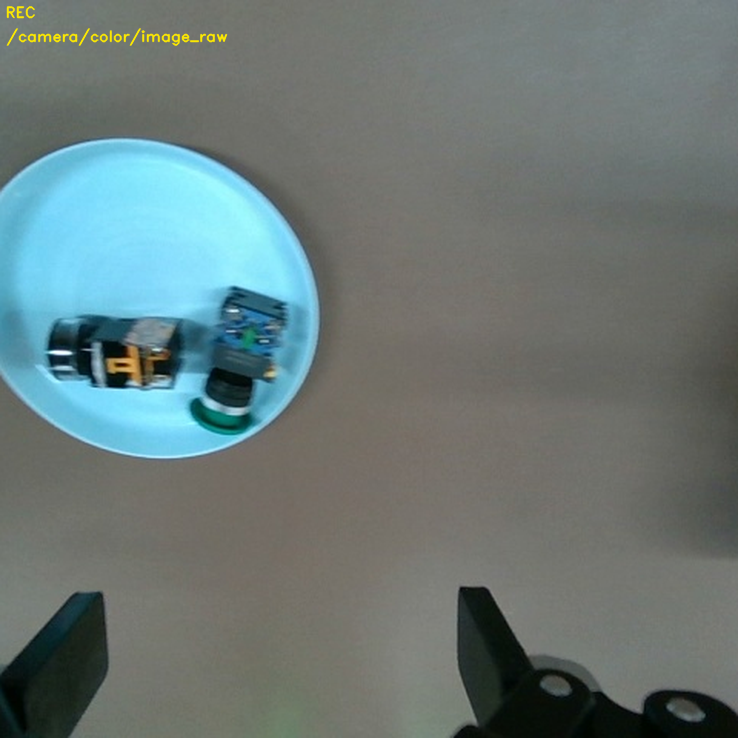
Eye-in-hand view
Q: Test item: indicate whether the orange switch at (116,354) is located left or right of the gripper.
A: left
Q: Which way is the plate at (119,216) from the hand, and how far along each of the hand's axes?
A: 98 mm to the left, 133 mm up and 164 mm forward
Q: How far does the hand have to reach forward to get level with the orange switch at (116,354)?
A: ~156 mm
